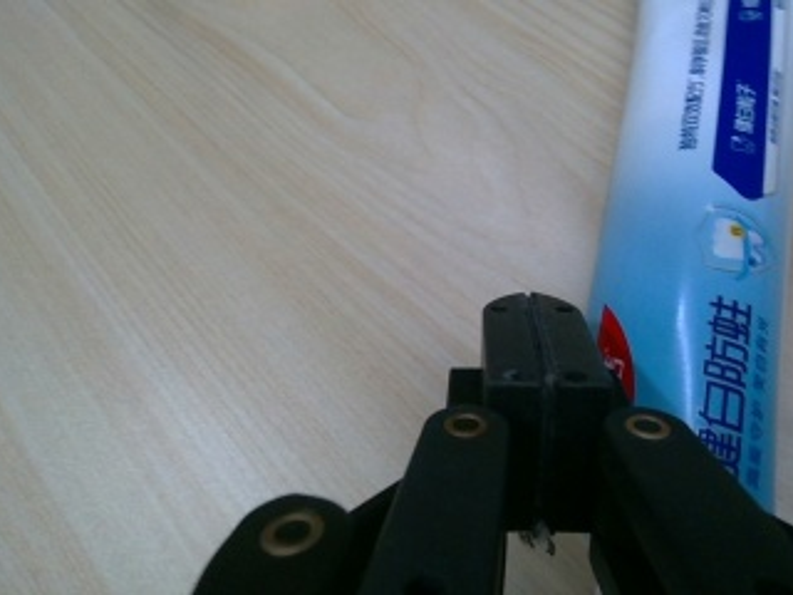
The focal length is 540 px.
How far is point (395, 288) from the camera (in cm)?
14.4
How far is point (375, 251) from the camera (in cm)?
14.9
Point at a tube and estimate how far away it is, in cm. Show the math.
Pixel: (702, 249)
Opposite edges: (600, 237), (787, 254)
Apparent size = √((787 − 600)² + (254 − 237)²) = 188 px
Actual size ≈ 4.0 cm
Depth = focal length × actual size / apparent size = 540 × 4.0 / 188 = 11.5 cm
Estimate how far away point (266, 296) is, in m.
0.147
